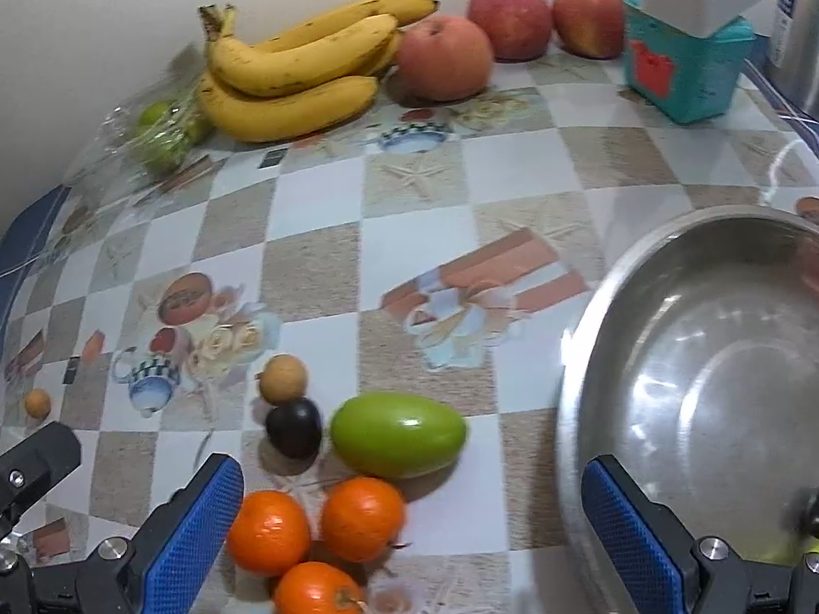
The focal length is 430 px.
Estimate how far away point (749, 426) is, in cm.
15.4
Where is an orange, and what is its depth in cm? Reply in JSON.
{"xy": [269, 535], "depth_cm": 15.8}
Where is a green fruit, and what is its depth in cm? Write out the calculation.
Position in the image: (385, 433)
Endpoints: (330, 433), (465, 438)
Size in pixels = √((465 - 330)² + (438 - 433)²) = 135 px
Real size ≈ 5.6 cm
Distance from the camera = focal length × real size / size in pixels = 430 × 5.6 / 135 = 17.8 cm
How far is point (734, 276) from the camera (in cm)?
17.8
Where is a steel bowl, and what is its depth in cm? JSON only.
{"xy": [743, 361], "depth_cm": 16.7}
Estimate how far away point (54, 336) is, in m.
0.304
